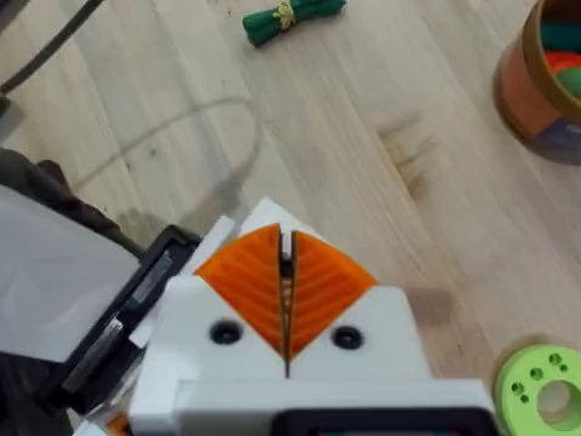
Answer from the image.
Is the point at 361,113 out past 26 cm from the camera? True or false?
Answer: True.
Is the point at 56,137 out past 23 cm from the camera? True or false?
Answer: True.
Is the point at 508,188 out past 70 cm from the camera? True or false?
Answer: False.
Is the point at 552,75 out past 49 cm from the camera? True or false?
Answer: False.
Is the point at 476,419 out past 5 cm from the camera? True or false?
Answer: True.
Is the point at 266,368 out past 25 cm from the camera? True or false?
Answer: False.
